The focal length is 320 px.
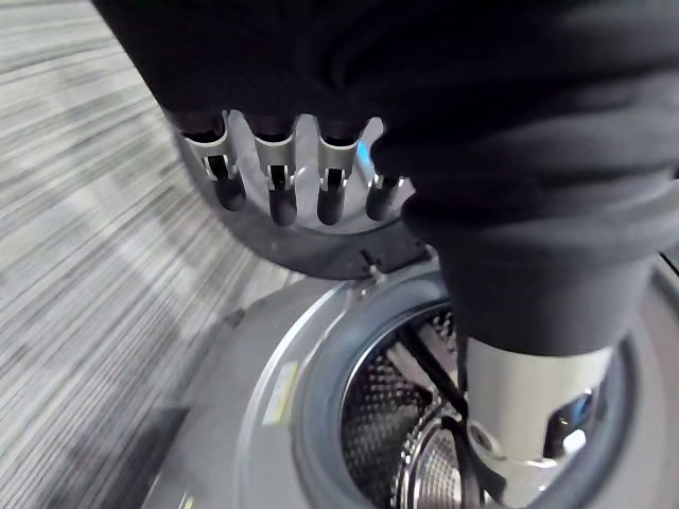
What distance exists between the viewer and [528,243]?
2.53 inches

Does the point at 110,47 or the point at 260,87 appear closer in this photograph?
the point at 260,87

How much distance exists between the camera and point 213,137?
12.1 centimetres

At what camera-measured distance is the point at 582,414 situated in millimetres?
95

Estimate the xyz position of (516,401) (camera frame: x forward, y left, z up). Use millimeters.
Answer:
(94, -49, -40)

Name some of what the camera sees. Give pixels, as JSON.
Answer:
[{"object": "steel drum", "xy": [414, 424]}]

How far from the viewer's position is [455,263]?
3.13 inches

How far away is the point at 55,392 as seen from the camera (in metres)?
0.408

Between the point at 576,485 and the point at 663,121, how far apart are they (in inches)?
10.69

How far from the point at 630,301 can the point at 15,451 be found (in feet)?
1.864

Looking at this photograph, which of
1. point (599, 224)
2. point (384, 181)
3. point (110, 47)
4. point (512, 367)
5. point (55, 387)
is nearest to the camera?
point (599, 224)

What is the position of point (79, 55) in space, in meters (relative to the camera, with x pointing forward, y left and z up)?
(0.611, 0.516, 0.401)

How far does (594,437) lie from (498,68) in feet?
0.960

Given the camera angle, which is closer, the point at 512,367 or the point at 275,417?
the point at 512,367

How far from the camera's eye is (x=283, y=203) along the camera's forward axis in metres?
0.171

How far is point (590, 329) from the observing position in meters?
0.075

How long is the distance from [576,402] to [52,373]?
1.835 ft

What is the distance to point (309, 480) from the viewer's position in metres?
0.334
